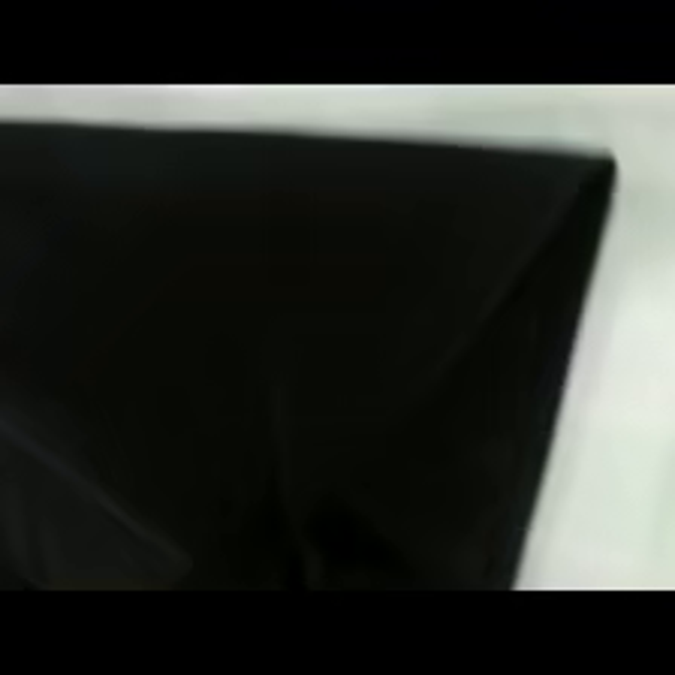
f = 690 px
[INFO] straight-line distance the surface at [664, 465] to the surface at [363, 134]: 138mm
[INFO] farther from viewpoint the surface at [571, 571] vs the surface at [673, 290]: the surface at [571, 571]
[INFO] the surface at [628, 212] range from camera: 186mm
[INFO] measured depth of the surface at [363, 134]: 229mm
